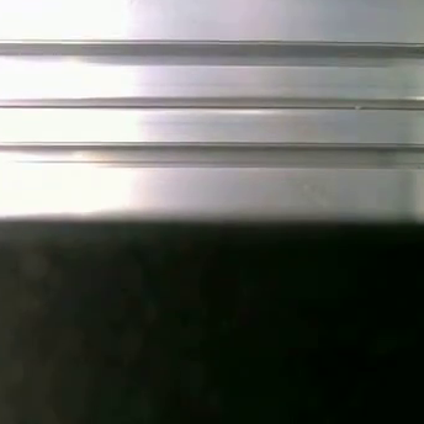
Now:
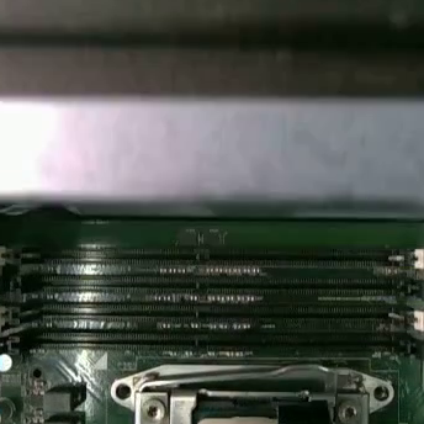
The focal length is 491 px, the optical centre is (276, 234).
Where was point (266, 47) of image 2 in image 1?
moved
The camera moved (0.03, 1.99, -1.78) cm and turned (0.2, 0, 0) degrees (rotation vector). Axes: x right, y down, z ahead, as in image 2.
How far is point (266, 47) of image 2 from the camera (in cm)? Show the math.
Same point in image 1: it moved, so can't triangulate
Depth by eye ≈ 3.1 cm
